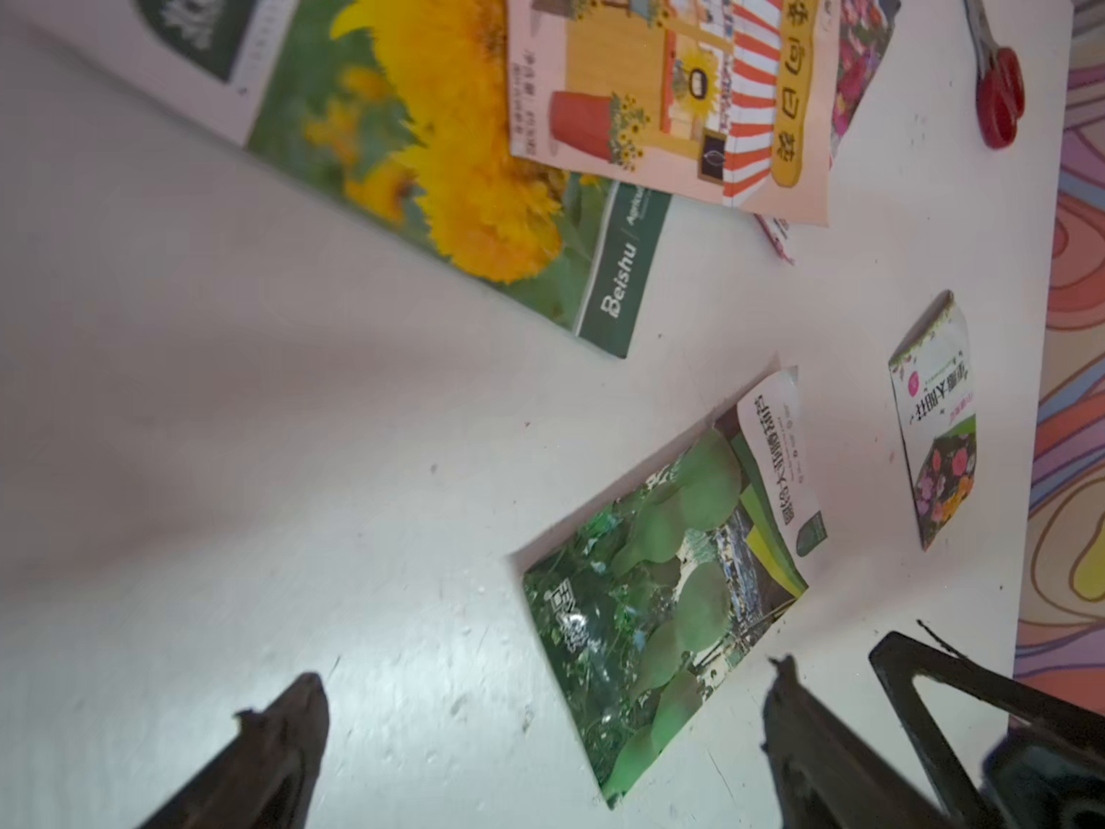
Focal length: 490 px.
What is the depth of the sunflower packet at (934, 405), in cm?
35.7
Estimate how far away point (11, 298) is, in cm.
10.1
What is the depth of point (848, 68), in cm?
25.7
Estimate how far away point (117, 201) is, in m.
0.108
